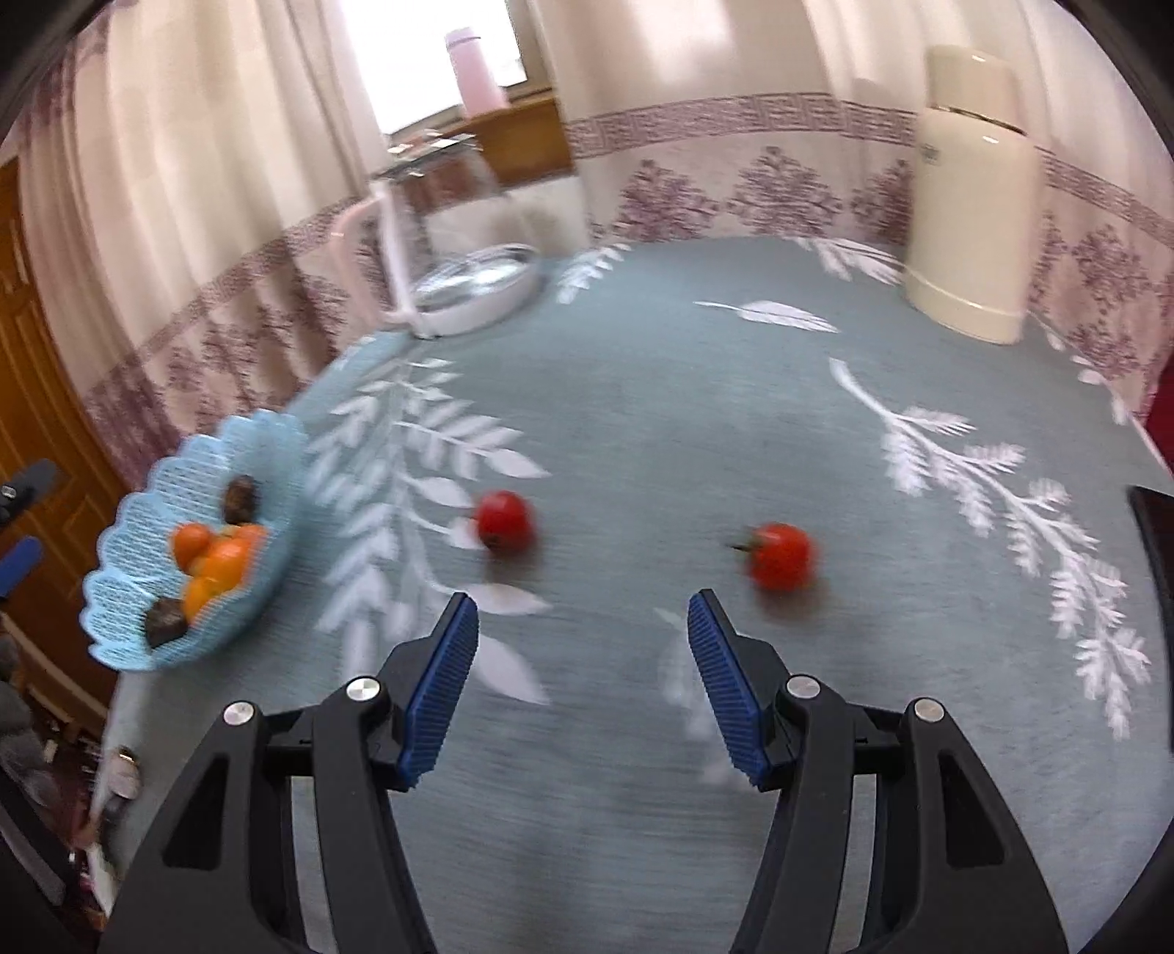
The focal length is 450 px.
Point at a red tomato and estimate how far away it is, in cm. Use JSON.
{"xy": [503, 514], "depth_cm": 19.5}
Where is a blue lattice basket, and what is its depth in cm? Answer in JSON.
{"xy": [263, 445], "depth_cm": 27.8}
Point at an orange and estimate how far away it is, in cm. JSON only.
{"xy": [205, 597], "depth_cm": 16.4}
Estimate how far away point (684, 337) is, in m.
0.30
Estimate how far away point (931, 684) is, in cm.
11.4
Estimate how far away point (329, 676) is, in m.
0.17
